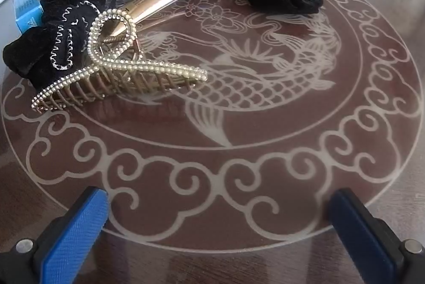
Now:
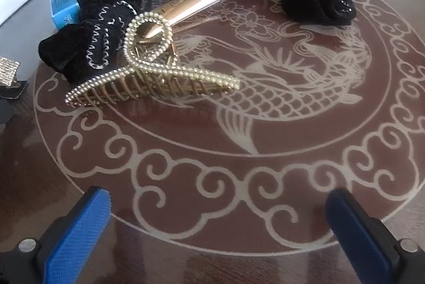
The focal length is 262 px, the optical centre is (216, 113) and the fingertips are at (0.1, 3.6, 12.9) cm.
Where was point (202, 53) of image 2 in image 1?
[167, 49]
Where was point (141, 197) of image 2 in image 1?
[114, 200]
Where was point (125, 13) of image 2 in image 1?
[88, 13]
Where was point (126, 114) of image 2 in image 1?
[93, 115]
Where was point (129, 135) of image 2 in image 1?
[97, 136]
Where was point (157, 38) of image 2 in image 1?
[121, 36]
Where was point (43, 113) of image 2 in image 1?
[10, 120]
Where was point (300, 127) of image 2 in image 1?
[273, 116]
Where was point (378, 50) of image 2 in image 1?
[347, 35]
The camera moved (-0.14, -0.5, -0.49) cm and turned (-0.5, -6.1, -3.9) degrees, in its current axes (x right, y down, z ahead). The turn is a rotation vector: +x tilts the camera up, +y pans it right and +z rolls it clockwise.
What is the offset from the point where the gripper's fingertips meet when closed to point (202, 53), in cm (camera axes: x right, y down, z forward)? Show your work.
Same point in image 1: (167, 49)
Lens distortion: small
With the camera's turn undone = (167, 49) rotated by (0.5, 6.1, 3.9) degrees = (200, 45)
Shift in y = 45 - 53 = -8 px, too small to triangulate
Estimated depth ≈ 18.2 cm
Right of the camera = (x - centre x) × depth / focal length = (202 - 216) × 18.2 / 262 = -1.0 cm
Down from the camera = (y - centre y) × depth / focal length = (53 - 113) × 18.2 / 262 = -4.2 cm
Offset = (right, down, depth) - fingertips = (-1.0, -4.2, 18.2) - (0.1, 3.6, 12.9) = (-1.1, -7.8, 5.3) cm
If I closed now, would that point be between the fingertips? no
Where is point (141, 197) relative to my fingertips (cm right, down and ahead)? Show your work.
Same point in image 1: (114, 200)
Lens distortion: too large to triangulate
Estimated depth ≈ 12.4 cm
Right of the camera ≈ -3.8 cm
Down from the camera ≈ 4.3 cm
Offset = (right, down, depth) - fingertips = (-3.8, 4.3, 12.4) - (0.1, 3.6, 12.9) = (-3.9, 0.7, -0.5) cm
If I closed now, would that point be between the fingertips? maybe
